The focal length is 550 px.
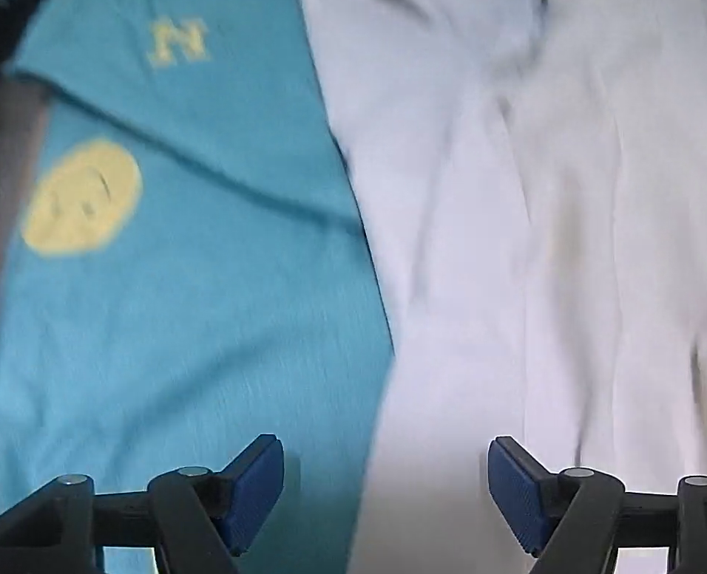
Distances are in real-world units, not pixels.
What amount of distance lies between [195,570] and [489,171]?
0.746 ft

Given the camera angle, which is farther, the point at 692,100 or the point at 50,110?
the point at 692,100

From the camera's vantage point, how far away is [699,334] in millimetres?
229

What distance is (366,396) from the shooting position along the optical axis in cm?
21.3

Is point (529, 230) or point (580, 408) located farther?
point (529, 230)

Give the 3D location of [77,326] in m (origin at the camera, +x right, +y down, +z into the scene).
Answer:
(-0.123, 0.016, 0.225)

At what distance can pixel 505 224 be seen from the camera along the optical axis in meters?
0.242

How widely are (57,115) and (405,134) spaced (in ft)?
0.682

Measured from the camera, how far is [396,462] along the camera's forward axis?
0.643 ft

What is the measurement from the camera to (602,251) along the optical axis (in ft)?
0.816

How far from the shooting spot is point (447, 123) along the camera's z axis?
0.276 meters

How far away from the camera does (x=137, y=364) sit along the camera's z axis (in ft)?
0.709

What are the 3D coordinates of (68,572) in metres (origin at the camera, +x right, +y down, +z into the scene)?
(-0.040, 0.038, 0.062)

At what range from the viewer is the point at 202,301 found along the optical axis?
0.766 ft

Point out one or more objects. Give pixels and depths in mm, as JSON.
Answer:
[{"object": "teal sheet", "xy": [175, 274], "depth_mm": 241}]

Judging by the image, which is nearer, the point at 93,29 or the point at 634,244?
the point at 634,244

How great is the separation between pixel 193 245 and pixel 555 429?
176 millimetres

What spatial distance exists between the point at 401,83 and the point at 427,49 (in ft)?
0.132
